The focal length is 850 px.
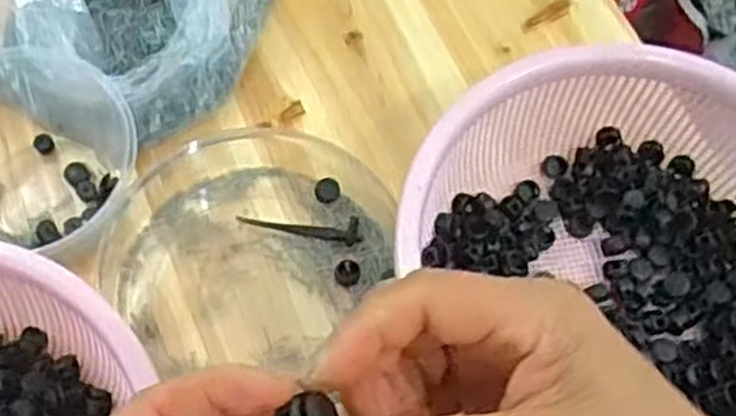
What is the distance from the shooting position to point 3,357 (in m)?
0.509

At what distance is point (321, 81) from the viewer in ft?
2.122

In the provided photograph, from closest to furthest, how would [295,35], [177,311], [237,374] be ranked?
1. [237,374]
2. [177,311]
3. [295,35]

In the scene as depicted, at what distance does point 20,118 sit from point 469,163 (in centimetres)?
32.5

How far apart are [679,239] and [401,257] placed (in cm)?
21.8

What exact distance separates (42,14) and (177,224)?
0.557 ft

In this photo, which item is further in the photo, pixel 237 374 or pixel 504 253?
pixel 504 253

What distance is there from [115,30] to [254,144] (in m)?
0.140

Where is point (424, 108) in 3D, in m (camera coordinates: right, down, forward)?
(0.041, -0.074, 0.638)

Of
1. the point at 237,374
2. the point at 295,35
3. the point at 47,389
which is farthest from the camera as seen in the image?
the point at 295,35

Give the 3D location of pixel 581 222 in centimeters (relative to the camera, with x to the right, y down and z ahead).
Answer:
(14.8, 1.0, 60.6)

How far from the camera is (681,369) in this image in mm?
555

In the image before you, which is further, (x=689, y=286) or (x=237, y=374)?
(x=689, y=286)

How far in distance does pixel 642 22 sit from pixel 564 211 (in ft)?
3.298

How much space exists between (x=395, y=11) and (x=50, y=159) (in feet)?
0.943

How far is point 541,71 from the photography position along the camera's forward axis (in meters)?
0.539

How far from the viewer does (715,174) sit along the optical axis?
0.616m

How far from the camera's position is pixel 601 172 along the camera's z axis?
60.2cm

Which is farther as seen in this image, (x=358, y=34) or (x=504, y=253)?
(x=358, y=34)

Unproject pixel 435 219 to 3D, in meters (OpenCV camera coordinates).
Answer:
(0.044, 0.008, 0.565)

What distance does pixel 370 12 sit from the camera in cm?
67.1

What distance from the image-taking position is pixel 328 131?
2.068ft

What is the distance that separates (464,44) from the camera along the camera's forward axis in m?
0.666
